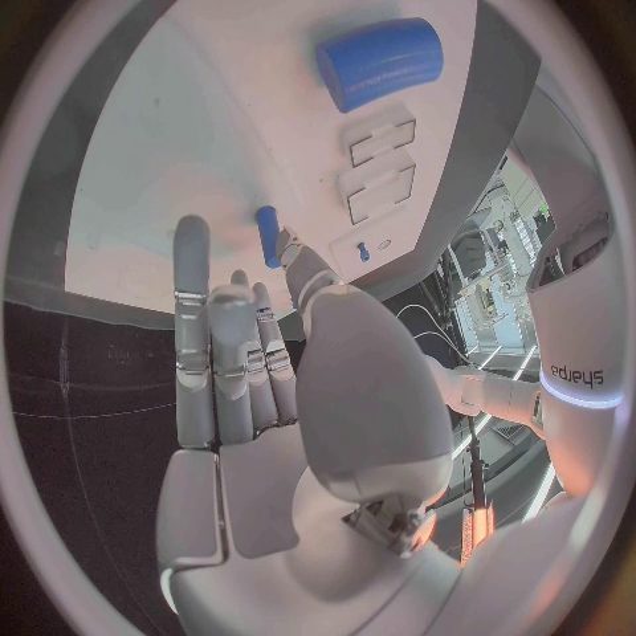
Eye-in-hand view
Input: Tell me how far into the scene the small blue peg located at (268, 237) sits, measured from the camera. Give it in cm.
Output: ~12.1 cm.
Input: Tell me how far into the scene the spot at pixel (436, 223) sits, measured from the camera. Give it in cm.
Output: ~26.0 cm.
Input: Tell me how far into the scene the spot at pixel (408, 202) sits, measured from the camera. Give it in cm.
Output: ~18.4 cm.
